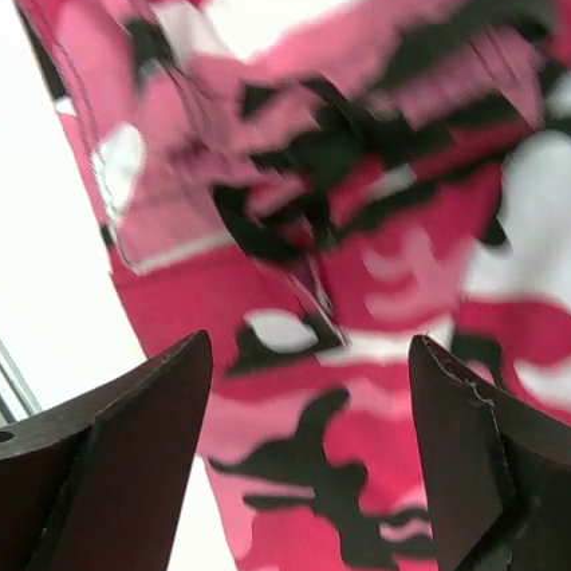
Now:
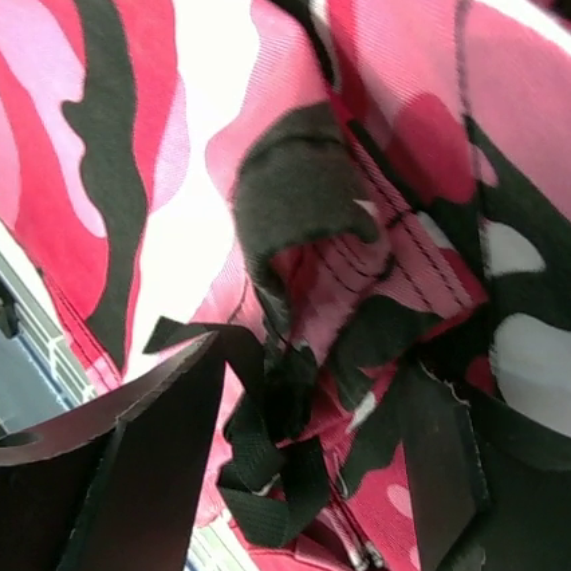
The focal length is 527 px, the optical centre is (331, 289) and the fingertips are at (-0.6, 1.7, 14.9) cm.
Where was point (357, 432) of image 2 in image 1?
[370, 202]
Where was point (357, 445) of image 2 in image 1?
[362, 210]
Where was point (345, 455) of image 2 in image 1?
[349, 215]
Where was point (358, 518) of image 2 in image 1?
[328, 269]
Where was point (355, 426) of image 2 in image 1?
[372, 196]
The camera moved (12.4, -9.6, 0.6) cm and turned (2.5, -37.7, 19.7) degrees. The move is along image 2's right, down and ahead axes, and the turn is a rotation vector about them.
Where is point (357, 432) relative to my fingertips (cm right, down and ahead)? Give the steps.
Match in image 1: (370, 202)
Lens distortion: small
Without the rotation = (370, 202) rotated by (-2.5, 37.7, -19.7) degrees = (748, 120)
Disparity in x = 748 - 357 = 391 px
Pixels from centre = 748 - 331 = 417 px
Depth = (focal length * move right - pixels from centre * move ahead) / disparity = (527 * 12.4 - 417 * 0.6) / 391 = (6534.8 - 250.2) / 391 = 6284.6 / 391 = 16.1 cm
Right of the camera = (x - centre x) * depth / focal length = (357 - 331) * 16.1 / 527 = 0.8 cm
Down from the camera = (y - centre y) * depth / focal length = (432 - 289) * 16.1 / 527 = 4.4 cm
From the fingertips = (right, down, depth) - fingertips = (0.8, 4.4, 16.1) - (-0.6, 1.7, 14.9) = (1.4, 2.7, 1.2) cm
Between the fingers? no
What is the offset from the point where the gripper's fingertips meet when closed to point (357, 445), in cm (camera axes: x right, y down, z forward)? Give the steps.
Match in image 1: (362, 210)
Lens distortion: small
Without the rotation = (362, 210) rotated by (-2.5, 37.7, -19.7) degrees = (740, 134)
Disparity in x = 740 - 357 = 383 px
Pixels from centre = 740 - 331 = 409 px
Depth = (focal length * move right - pixels from centre * move ahead) / disparity = (527 * 12.4 - 409 * 0.6) / 383 = (6534.8 - 245.4) / 383 = 6289.4 / 383 = 16.4 cm
Right of the camera = (x - centre x) * depth / focal length = (357 - 331) * 16.4 / 527 = 0.8 cm
Down from the camera = (y - centre y) * depth / focal length = (445 - 289) * 16.4 / 527 = 4.9 cm
From the fingertips = (right, down, depth) - fingertips = (0.8, 4.9, 16.4) - (-0.6, 1.7, 14.9) = (1.4, 3.2, 1.5) cm
Between the fingers? no
